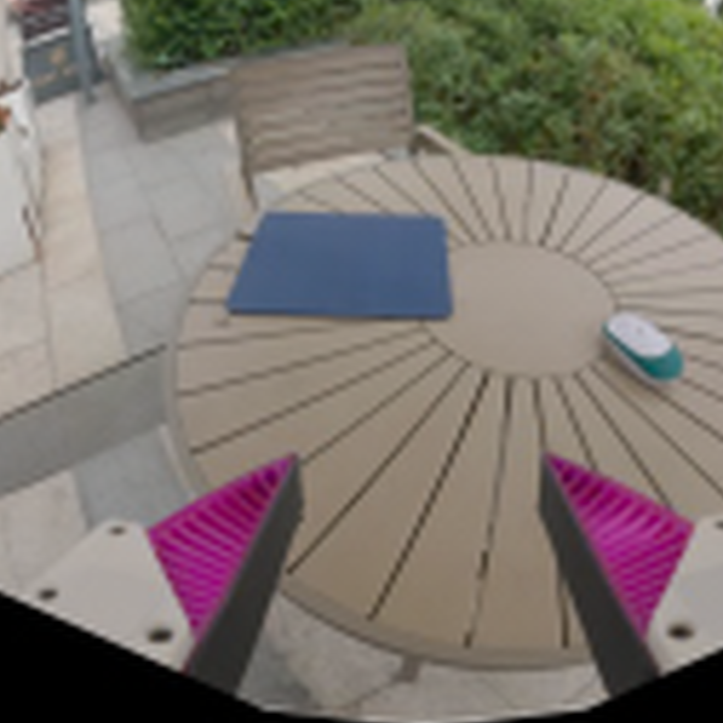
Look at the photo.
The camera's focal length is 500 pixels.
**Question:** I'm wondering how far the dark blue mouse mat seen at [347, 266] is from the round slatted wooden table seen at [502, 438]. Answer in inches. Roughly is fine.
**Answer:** Just about 11 inches.

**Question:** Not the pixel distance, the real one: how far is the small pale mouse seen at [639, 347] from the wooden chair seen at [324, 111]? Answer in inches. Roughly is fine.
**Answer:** Roughly 39 inches in a straight line.

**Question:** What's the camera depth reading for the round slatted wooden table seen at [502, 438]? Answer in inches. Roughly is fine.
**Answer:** 17 inches or so.

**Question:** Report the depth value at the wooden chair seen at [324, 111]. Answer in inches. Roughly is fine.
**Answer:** Maybe 45 inches.

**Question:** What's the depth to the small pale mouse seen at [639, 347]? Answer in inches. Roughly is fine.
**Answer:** 18 inches or so.

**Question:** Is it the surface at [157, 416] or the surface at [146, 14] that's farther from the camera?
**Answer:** The surface at [146, 14], it's more distant.

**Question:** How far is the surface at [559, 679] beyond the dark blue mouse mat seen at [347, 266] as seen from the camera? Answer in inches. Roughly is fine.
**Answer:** The surface at [559, 679] is 9 inches farther back.

